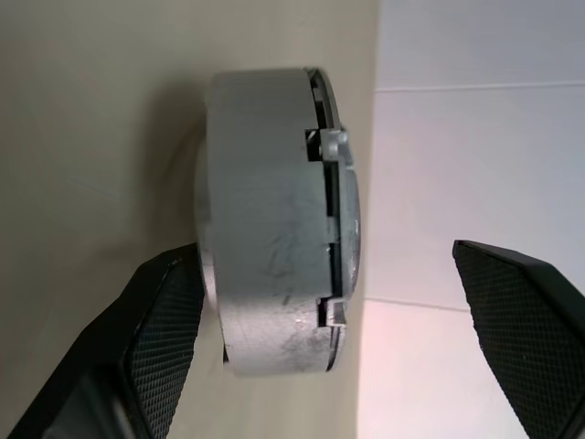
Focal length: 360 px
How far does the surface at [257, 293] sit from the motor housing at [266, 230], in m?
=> 0.015 m.
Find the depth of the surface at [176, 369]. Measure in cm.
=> 7.4 cm.
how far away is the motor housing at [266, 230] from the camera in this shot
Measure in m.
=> 0.078 m.
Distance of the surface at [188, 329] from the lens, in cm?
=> 7.9 cm.
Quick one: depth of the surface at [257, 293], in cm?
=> 8.1 cm.
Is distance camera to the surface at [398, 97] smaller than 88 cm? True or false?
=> True.
